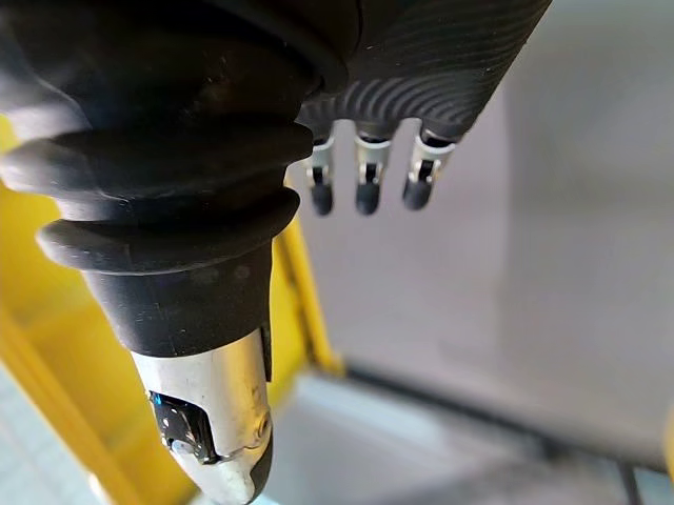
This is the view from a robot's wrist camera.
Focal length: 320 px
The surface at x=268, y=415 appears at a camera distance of 95 mm.
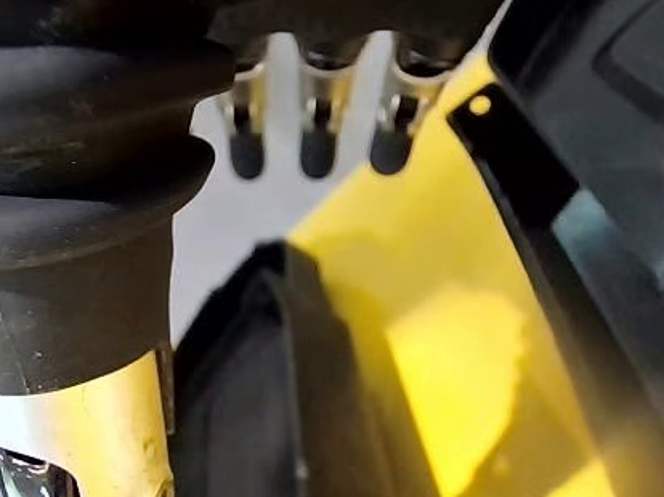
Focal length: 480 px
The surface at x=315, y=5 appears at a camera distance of 82 mm.
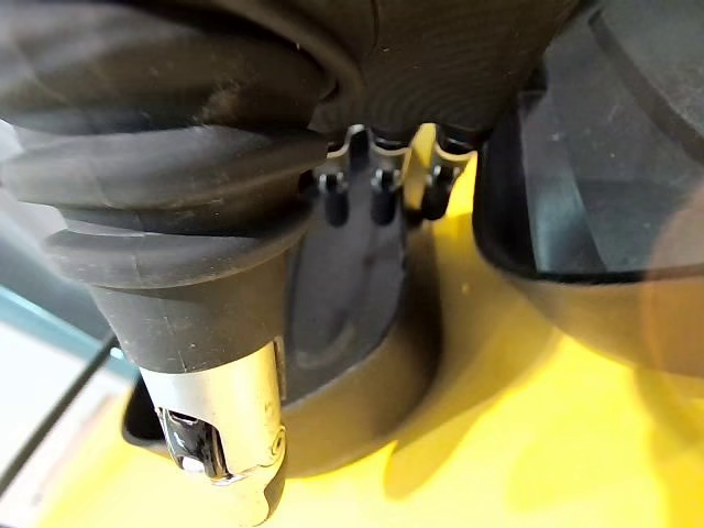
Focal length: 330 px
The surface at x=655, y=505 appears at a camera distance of 106 mm.
